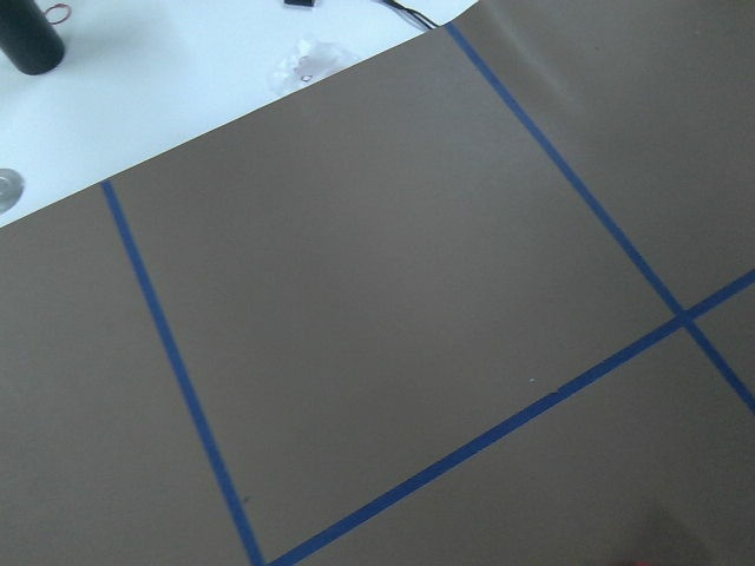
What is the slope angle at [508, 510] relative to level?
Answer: 0°.
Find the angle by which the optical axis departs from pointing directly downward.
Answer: 22°.
